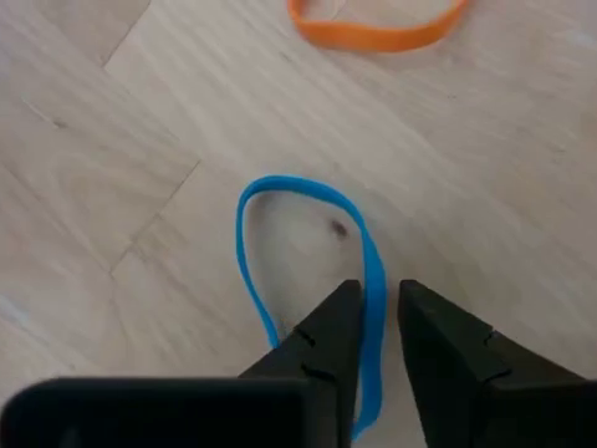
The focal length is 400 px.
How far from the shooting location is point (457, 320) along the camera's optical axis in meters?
0.076

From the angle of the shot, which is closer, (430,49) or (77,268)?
(430,49)

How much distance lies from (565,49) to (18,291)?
15.0cm

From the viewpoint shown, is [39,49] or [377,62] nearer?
[377,62]

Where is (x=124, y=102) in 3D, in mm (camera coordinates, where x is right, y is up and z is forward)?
(-44, 31, 109)

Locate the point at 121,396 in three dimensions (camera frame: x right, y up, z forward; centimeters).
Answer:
(-1.5, -1.5, 3.7)

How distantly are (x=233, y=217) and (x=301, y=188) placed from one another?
1.9 centimetres

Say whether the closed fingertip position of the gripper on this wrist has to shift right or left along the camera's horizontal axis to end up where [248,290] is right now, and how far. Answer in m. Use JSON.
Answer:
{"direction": "left", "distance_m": 0.034}

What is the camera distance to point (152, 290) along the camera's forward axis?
10.6cm

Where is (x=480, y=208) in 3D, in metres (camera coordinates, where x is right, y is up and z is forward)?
(0.041, 0.004, 0.088)

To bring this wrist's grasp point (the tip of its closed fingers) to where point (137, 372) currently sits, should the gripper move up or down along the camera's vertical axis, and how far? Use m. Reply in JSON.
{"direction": "down", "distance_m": 0.019}

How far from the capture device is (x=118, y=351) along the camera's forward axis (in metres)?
0.109

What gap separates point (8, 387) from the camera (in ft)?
0.393

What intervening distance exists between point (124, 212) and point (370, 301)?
6.7cm

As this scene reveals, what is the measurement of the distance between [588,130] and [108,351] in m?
0.128

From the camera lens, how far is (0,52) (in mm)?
117

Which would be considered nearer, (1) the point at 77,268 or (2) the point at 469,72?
(2) the point at 469,72

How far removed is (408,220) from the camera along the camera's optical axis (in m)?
0.092

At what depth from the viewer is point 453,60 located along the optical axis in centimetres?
8.9

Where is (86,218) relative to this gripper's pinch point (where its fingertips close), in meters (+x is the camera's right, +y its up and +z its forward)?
(-0.077, 0.021, 0.004)

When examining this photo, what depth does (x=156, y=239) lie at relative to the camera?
10.6 centimetres

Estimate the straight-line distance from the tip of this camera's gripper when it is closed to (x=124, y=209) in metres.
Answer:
0.070

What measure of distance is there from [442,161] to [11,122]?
11.4cm

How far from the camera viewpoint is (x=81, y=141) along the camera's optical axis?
0.112 metres

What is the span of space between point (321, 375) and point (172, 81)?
83 millimetres
